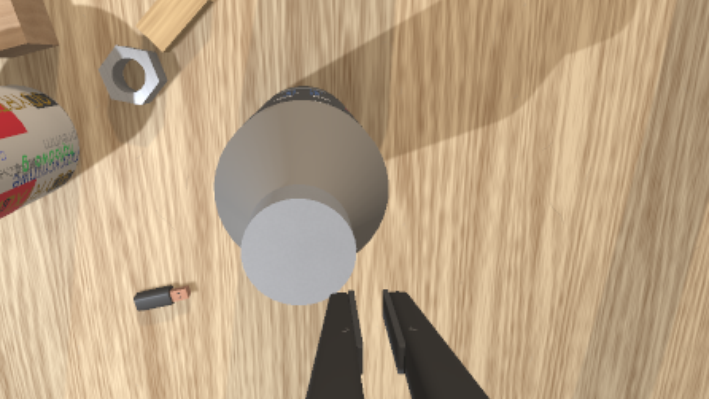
### Identify whether the end effector should move up or down in the wrist image to point at the bottle. Answer in JSON.
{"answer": "up"}

### Estimate the straight-line distance from the gripper tips to the block near (174, 13). In cm, please. Answer in JSON.
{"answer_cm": 22.2}

### Compute the distance between the fingertips and the nut. In cm, please. Answer in JSON.
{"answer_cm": 23.3}

### What is the lateral distance, with direction, from the gripper tips to the plug, in cm? Answer in JSON. Positive means left.
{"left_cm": 11.8}

### The spot at pixel (356, 135) relative to the end effector axis, up/down, as seen from the wrist camera, in cm? Answer in JSON. Count up as positive.
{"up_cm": 2.4}

### tool tip to the cube near (3, 21), distance please
In cm, please. Answer in JSON.
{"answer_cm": 25.6}

